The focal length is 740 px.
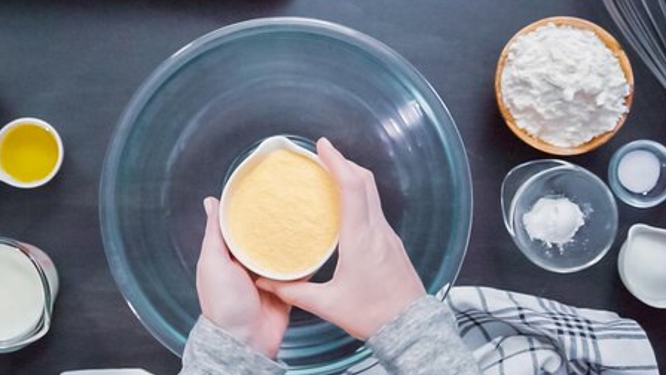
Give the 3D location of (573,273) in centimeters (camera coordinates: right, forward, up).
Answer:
(28, 89, -10)

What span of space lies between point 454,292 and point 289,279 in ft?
0.75

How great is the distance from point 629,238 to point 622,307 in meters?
0.09

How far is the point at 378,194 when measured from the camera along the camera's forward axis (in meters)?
0.78

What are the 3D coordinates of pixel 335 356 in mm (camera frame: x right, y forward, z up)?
(2, 815, -185)

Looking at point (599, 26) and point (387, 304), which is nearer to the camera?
point (387, 304)

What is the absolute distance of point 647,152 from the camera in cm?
89

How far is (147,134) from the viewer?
0.81 meters

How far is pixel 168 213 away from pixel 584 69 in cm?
48

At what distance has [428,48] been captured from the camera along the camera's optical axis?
2.87 ft

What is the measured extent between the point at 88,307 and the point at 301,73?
1.21 feet

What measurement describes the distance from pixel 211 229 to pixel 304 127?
0.56 ft

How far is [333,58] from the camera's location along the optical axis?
2.68 ft

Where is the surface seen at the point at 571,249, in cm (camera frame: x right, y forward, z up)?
(28, 88, -7)

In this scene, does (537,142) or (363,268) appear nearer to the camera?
(363,268)

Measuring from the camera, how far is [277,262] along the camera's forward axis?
28.2 inches

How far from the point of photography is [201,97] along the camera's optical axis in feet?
2.68

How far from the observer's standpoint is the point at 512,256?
2.88 feet

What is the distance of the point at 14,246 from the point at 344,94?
0.40m

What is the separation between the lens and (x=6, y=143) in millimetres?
821

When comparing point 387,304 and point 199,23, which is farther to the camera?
point 199,23
